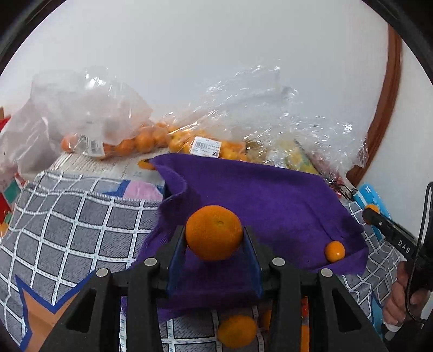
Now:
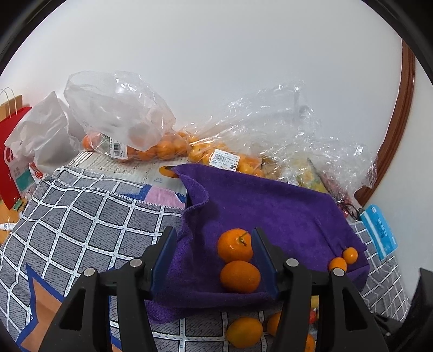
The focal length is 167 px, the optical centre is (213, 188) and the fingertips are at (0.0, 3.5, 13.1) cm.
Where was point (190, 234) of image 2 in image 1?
[167, 228]
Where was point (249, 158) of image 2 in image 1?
[232, 143]
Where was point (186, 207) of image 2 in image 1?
[163, 199]
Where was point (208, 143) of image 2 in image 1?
[187, 131]
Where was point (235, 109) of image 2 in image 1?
[213, 94]
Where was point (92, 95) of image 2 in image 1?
[59, 94]
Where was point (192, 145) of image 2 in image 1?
[171, 135]
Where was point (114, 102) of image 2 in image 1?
[84, 98]
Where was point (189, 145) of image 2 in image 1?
[168, 135]
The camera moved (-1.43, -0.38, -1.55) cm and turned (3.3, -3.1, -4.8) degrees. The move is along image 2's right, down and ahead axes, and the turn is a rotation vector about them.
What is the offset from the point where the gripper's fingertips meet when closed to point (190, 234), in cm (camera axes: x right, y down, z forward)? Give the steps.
Same point in image 1: (167, 228)
Lens distortion: small
Corrected for the turn = (167, 228) rotated by (-3.3, 3.1, 4.8) degrees = (172, 234)
Parallax in x = 172 - 190 = -18 px
Pixels from centre = 172 - 213 = -41 px
Depth = (focal length · move right - pixels from centre · move ahead) / parallax = (167 · (-1.43) - (-41) · (-1.55)) / (-18) = (-238.81 - 63.55) / (-18) = -302.36 / (-18) = 16.8 cm
Right of the camera ≈ -2.5 cm
Down from the camera ≈ 4.9 cm
Offset = (right, down, depth) - fingertips = (-2.5, 4.9, 16.8) - (0.0, 3.5, 13.1) = (-2.5, 1.4, 3.7) cm
Between the fingers? no
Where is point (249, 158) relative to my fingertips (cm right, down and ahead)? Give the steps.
Same point in image 1: (232, 143)
Lens distortion: small
Corrected for the turn = (232, 143) rotated by (-3.3, 3.1, 4.8) degrees = (244, 155)
Parallax in x = 244 - 249 = -5 px, too small to triangulate
Depth ≈ 34.7 cm
Right of the camera ≈ 7.7 cm
Down from the camera ≈ -6.4 cm
Offset = (right, down, depth) - fingertips = (7.7, -6.4, 34.7) - (0.0, 3.5, 13.1) = (7.7, -9.9, 21.6) cm
Between the fingers? no
